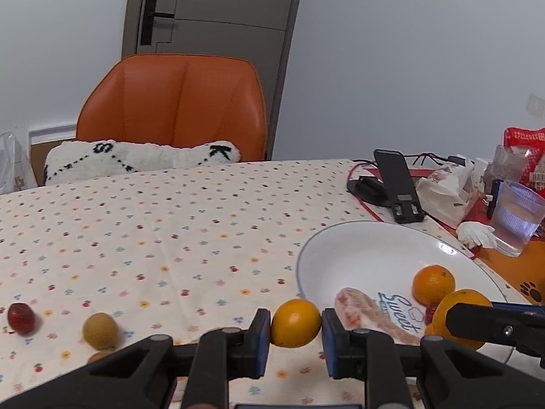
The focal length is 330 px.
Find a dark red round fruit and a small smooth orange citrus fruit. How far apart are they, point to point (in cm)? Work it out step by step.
Dark red round fruit: at (20, 317), depth ≈ 17.6 cm
Small smooth orange citrus fruit: at (297, 318), depth ≈ 15.0 cm
Gap across the image ≈ 21.1 cm
Depth gap = 17.6 - 15.0 = 2.6 cm
Distance = √(gap across the image² + depth gap²) = √(21.1² + 2.6²) = 21.3 cm
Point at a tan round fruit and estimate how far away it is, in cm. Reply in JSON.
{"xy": [101, 332], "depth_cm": 19.2}
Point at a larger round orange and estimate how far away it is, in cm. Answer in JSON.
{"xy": [434, 281], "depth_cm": 28.0}
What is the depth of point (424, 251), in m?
0.338
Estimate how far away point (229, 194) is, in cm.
42.7
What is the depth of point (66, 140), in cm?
121.3
